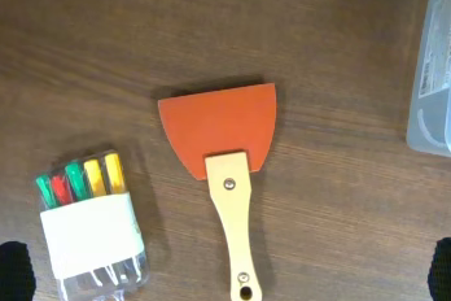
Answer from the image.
tool tip to the orange scraper near column 220, row 121, distance please approx. 25.7 centimetres
Please estimate how far the wooden handle near column 228, row 173 lies ahead of the gripper tips along its pointing axis. approx. 21.7 centimetres
The wooden handle near column 228, row 173 sideways from the fingers: how far? left 0.5 centimetres
